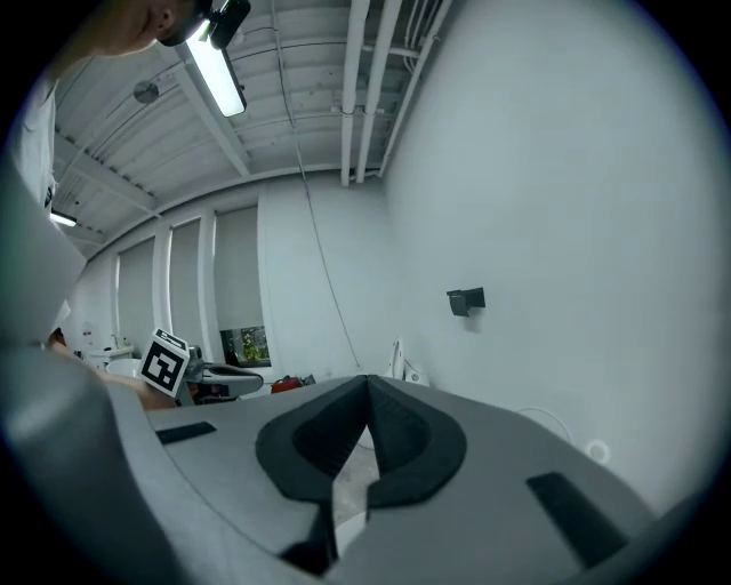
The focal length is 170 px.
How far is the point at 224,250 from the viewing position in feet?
5.981

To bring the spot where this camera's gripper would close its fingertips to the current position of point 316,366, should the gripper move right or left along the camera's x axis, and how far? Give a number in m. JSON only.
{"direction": "left", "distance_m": 0.540}

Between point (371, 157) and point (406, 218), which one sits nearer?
point (406, 218)

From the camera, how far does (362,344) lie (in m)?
1.811

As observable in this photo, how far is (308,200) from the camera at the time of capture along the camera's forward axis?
188.1cm

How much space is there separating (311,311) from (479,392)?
1.620m

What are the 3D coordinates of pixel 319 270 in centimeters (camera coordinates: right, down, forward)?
(-52.6, -21.1, 182.7)

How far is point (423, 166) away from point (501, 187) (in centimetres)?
73.5

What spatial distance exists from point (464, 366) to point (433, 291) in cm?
55.9

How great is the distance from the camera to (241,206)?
1.875 metres

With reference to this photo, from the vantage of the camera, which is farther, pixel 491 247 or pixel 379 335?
pixel 379 335

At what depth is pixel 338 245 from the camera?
1.874m

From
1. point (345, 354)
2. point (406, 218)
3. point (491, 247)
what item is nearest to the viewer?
point (491, 247)

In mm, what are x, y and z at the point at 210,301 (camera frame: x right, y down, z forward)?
(-1958, 144, 1707)

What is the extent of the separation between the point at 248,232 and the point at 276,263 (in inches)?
26.43

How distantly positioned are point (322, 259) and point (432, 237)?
1.175 meters

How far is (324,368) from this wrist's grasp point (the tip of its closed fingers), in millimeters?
1875

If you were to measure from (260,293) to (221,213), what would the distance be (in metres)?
1.418

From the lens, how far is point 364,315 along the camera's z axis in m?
1.837

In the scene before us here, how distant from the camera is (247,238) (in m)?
1.863

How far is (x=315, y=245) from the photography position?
1.845 metres

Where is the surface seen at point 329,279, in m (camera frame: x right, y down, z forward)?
(-0.411, -0.110, 1.830)

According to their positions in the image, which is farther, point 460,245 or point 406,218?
point 406,218

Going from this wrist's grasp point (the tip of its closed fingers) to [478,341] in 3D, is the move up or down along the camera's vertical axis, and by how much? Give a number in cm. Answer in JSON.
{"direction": "down", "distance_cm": 22.5}

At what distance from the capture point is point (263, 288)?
172.5 centimetres

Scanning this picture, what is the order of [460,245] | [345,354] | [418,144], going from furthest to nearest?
1. [345,354]
2. [418,144]
3. [460,245]

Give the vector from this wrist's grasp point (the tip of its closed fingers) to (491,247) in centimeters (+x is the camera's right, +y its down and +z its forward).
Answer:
(56.9, -24.4, 56.3)
